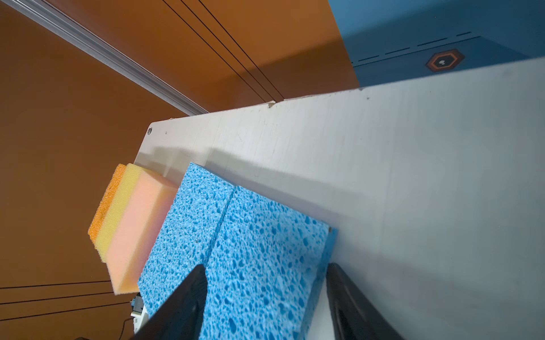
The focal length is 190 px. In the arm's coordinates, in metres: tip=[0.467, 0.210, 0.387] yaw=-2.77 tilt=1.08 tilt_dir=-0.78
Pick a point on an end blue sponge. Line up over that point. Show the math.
End blue sponge: pixel (274, 230)
Spot straight below the gripper: (278, 273)
Offset right in the picture ~ -0.001 m
Offset up in the picture ~ 0.021 m
Picture right, in the arm's axes = (cos(yaw), sin(yaw)) = (cos(-2.77), sin(-2.77)) = (-0.932, -0.363)
Picture up, in the arm's axes = (-sin(yaw), cos(yaw)) = (0.363, -0.932)
Move = offset right * picture right + offset up * picture up = -0.001 * (-0.932, -0.363) + 0.021 * (0.363, -0.932) = (0.009, -0.019) m
Goal = tip + move = (0.467, 0.210) + (0.009, -0.019) = (0.476, 0.191) m
Length of the move = sqrt(0.009**2 + (-0.019)**2) = 0.021 m
Lined up before the move (within 0.02 m)? 0.021 >= 0.02, so no
